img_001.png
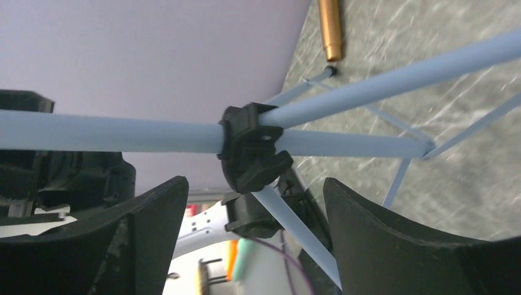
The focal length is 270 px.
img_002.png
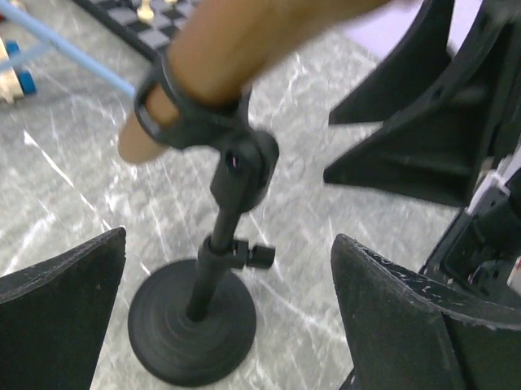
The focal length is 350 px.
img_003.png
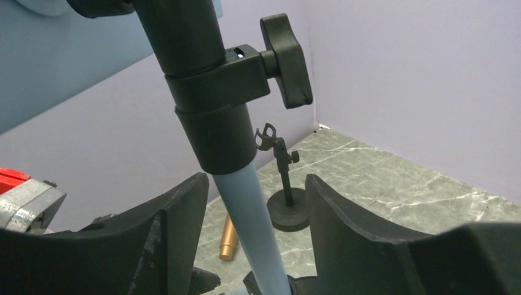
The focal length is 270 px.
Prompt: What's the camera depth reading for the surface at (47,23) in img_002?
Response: 51.5 centimetres

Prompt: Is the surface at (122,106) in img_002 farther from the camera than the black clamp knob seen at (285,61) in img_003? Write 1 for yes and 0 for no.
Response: 1

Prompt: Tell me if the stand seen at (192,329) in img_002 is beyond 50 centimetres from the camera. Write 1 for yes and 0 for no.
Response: 0

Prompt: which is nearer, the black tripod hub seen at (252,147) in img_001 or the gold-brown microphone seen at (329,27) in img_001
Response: The black tripod hub

